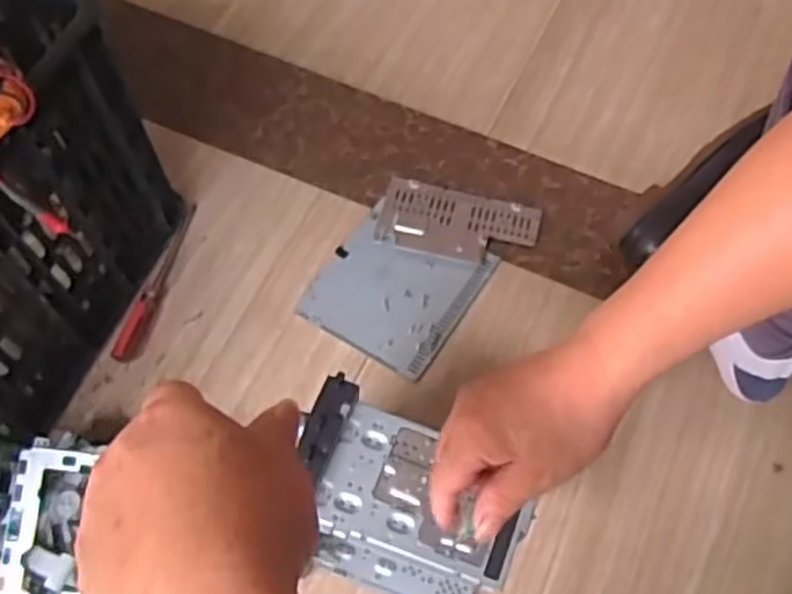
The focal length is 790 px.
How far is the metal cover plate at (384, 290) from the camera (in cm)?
85.9
